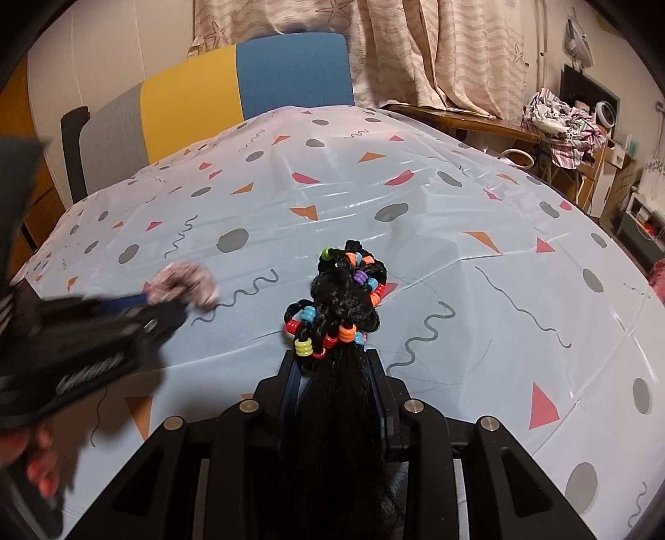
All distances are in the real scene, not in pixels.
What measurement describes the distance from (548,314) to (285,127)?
456 millimetres

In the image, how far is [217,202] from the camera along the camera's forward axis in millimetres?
268

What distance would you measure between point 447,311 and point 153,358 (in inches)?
7.28

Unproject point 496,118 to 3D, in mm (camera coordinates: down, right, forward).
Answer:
(-749, 723, 744)

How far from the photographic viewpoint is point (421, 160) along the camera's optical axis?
29.0 cm

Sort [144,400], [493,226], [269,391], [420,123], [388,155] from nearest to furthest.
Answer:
[269,391] → [144,400] → [493,226] → [388,155] → [420,123]

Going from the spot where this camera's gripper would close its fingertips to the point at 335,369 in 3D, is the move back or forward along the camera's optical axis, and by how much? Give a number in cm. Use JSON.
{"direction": "back", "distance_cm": 3.0}

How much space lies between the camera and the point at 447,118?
558 millimetres

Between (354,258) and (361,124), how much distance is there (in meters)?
0.373

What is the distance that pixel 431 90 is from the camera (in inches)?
25.90

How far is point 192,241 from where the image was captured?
217 mm

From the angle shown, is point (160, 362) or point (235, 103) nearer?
point (160, 362)

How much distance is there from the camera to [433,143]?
344 millimetres

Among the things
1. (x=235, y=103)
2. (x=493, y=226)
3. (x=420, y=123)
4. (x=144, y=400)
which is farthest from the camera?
(x=235, y=103)

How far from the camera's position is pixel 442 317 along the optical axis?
136 millimetres

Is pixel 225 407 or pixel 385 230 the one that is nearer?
pixel 225 407

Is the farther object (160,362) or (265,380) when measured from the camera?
(160,362)

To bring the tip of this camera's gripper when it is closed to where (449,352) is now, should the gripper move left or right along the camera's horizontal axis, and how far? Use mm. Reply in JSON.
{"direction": "right", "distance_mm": 61}

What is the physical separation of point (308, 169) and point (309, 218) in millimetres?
104

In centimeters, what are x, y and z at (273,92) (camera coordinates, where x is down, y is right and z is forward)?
(-63.4, -18.2, 62.5)

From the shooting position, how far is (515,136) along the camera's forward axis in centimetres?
59.4

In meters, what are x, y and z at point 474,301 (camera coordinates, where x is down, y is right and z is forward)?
(0.007, 0.091, 0.143)

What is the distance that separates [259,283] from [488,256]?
0.567ft

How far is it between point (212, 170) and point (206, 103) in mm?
521

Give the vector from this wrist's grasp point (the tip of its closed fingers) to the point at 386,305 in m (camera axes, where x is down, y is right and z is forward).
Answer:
(-0.028, 0.032, 0.017)

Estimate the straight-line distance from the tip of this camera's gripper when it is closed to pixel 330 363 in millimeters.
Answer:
29

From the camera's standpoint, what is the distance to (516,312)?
0.437ft
